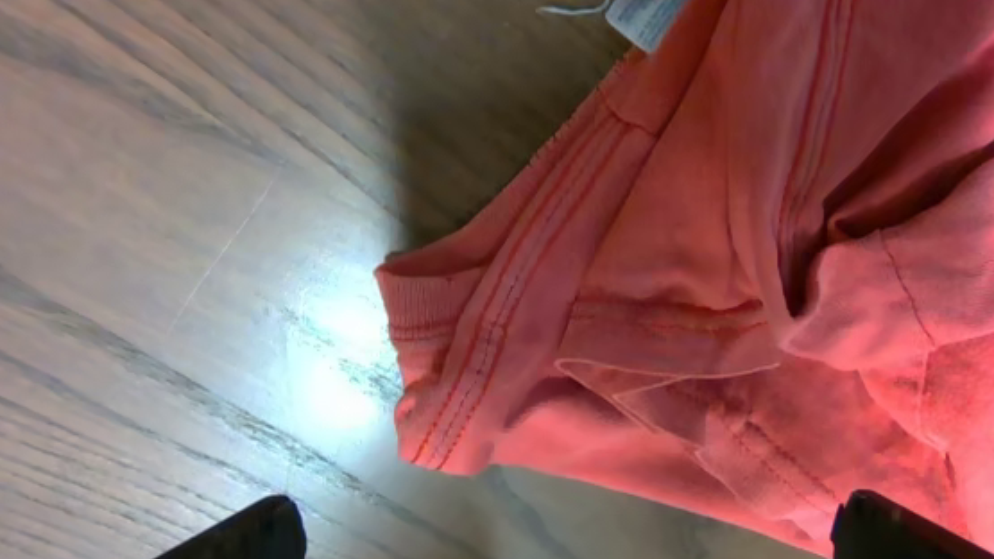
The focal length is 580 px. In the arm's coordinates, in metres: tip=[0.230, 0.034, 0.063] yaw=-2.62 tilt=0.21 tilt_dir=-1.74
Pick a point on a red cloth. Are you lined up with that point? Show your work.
Red cloth: at (783, 301)
Spot straight below the gripper: (534, 375)
Gap right in the image ≈ 0.061 m
Gap up in the image ≈ 0.022 m
Image right, in the arm's axes = (cos(yaw), sin(yaw)) = (cos(-2.62), sin(-2.62)) = (-0.867, -0.498)
Image up, in the arm's axes = (-sin(yaw), cos(yaw)) = (0.498, -0.867)
Move = gap right × image right + gap up × image up = 0.061 × (-0.867, -0.498) + 0.022 × (0.498, -0.867) = (-0.042, -0.049) m
Goal = tip + move = (0.230, 0.034) + (-0.042, -0.049) = (0.188, -0.015) m
Length of the move = √((-0.042)² + (-0.049)²) = 0.065 m
Lined up (within 0.02 m)? 0.065 ≥ 0.02, so no
